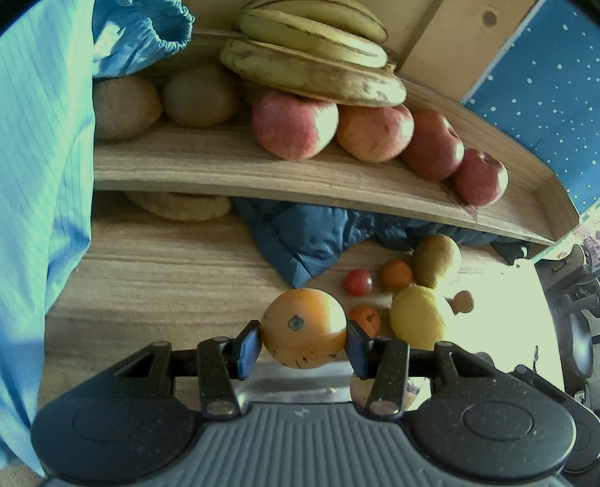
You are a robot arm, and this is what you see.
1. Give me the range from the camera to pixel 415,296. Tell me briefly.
Maybe 21.2 cm.
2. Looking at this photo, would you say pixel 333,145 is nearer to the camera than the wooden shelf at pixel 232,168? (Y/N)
N.
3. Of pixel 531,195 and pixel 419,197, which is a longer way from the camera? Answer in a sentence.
Pixel 531,195, it's more distant.
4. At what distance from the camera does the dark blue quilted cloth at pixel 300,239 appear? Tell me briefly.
22.1 cm.
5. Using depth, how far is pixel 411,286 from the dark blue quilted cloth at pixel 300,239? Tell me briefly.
Approximately 10.2 cm.
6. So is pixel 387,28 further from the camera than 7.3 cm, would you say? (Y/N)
Y.
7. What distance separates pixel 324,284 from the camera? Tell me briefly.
Somewhere near 24.0 cm.
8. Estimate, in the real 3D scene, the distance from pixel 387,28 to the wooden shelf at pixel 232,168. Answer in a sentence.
I get 19.0 cm.
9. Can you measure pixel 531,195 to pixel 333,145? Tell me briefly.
Roughly 40.9 cm in a straight line.
